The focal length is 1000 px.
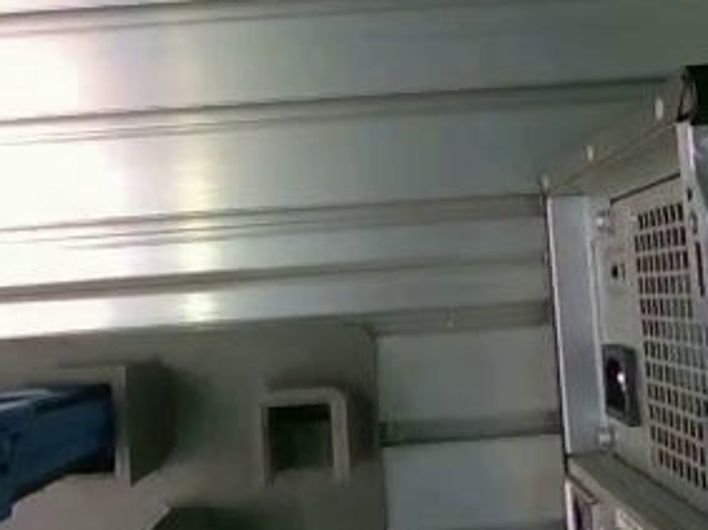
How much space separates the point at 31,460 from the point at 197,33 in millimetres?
176

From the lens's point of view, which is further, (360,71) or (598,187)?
(360,71)

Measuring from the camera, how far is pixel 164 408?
0.355 meters

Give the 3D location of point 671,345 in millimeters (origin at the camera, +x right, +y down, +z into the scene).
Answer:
(86, 22, 266)

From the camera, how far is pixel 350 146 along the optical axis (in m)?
0.361

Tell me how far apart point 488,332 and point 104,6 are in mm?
184

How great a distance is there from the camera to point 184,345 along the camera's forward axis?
35.7 cm

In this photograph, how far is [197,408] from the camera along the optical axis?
0.355 meters

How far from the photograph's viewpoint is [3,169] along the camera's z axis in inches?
14.32

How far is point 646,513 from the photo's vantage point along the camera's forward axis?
0.844ft

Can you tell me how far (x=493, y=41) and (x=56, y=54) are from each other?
160 millimetres

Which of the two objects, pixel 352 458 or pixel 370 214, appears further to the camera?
pixel 370 214

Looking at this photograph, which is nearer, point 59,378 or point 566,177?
point 566,177

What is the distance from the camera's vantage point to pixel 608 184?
0.301 m

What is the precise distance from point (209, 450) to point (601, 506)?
0.138m

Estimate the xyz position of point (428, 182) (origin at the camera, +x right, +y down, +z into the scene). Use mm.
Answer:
(27, -30, 360)

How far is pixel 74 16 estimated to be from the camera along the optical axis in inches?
14.35

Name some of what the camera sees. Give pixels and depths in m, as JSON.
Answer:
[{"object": "ribbed aluminium table", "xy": [101, 1], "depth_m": 0.364}]
